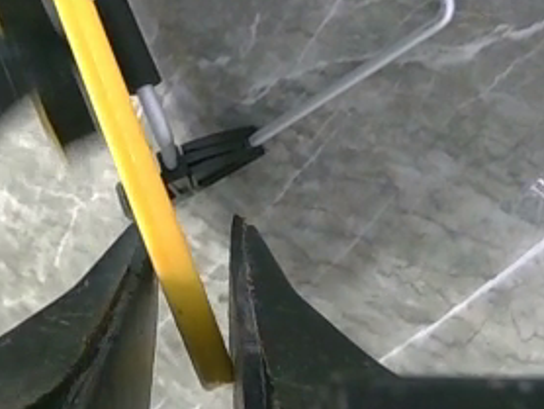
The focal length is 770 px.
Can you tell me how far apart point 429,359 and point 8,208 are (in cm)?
27.6

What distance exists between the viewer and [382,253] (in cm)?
28.5

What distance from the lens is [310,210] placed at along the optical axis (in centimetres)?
30.1

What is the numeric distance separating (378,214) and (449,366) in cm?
5.8

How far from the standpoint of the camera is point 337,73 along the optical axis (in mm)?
277

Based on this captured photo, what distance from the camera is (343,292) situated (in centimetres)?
30.1

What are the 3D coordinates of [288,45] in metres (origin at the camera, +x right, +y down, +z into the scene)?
(0.006, -0.060, 0.288)

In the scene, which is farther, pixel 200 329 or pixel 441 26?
pixel 441 26

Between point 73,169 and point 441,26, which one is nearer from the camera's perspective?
point 441,26

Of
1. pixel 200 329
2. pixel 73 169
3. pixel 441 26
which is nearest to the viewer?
pixel 200 329

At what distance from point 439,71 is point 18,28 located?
136mm

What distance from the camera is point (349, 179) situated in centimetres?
28.6

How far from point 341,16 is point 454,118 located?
0.179ft

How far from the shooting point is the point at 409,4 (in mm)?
252

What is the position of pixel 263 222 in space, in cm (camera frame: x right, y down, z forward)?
(-0.4, 0.7, 31.9)

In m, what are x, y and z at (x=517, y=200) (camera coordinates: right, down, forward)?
(0.076, -0.002, 0.246)

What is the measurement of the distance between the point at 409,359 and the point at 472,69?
10.9cm

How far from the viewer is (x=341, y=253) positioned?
0.30 metres

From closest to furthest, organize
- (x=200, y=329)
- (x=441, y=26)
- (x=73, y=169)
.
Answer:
(x=200, y=329) → (x=441, y=26) → (x=73, y=169)

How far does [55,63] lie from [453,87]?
0.13 m

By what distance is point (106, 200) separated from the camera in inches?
15.17

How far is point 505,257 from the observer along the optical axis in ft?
0.83
